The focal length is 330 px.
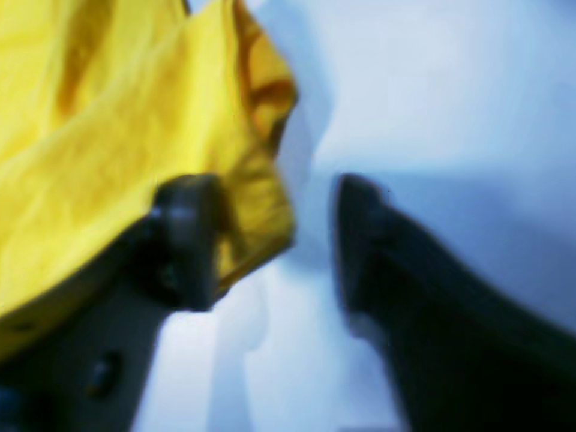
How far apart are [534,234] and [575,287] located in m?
0.018

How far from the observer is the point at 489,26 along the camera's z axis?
0.350ft

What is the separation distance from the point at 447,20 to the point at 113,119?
0.459 feet

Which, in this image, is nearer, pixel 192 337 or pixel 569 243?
pixel 569 243

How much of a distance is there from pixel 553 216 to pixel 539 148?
0.021 meters

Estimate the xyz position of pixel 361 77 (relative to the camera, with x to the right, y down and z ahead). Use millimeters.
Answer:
(26, -50, 120)

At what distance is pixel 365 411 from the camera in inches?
4.63

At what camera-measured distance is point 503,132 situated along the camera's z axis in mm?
105

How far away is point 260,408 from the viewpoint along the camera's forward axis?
0.130 m

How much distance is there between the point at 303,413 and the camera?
0.409 feet

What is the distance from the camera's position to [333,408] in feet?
0.398

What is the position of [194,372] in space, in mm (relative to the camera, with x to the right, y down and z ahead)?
(-41, 68, 140)

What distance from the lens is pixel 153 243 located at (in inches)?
3.20

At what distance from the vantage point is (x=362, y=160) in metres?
0.118

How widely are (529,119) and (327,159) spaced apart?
0.205ft

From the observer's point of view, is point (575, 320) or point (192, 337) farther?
point (192, 337)
